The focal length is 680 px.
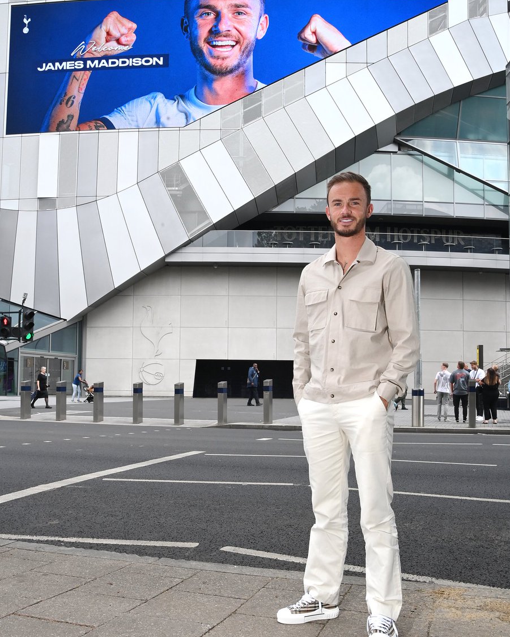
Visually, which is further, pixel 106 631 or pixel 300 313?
pixel 300 313

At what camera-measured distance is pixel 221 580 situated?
12.2 feet

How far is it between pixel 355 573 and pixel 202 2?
3599cm

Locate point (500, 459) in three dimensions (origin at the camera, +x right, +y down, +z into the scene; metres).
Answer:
(3.62, 2.08, 10.00)

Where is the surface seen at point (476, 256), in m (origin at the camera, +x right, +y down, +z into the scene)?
(10.84, -3.06, 33.18)

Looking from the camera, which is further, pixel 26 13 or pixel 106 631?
pixel 26 13

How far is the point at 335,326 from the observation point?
3.29 metres

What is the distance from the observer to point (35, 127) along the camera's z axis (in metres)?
35.6

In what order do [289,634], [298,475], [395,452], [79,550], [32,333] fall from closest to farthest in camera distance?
1. [289,634]
2. [79,550]
3. [298,475]
4. [395,452]
5. [32,333]

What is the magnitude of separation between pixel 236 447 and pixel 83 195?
2569cm

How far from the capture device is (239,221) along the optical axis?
1364 inches

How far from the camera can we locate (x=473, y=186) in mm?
34826

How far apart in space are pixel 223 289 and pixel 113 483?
1065 inches

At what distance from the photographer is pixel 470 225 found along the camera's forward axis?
1422 inches

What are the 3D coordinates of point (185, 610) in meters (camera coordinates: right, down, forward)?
(-0.33, 1.39, 3.23)

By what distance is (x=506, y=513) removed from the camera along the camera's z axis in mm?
5974

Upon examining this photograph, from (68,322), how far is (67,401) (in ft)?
16.5

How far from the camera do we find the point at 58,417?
18.3 metres

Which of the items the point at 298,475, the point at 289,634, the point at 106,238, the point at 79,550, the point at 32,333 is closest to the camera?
the point at 289,634

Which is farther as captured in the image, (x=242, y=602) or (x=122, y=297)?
(x=122, y=297)

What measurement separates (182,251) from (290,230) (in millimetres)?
5581

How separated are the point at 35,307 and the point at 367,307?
3217 centimetres

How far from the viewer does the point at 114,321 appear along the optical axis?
34.5 m
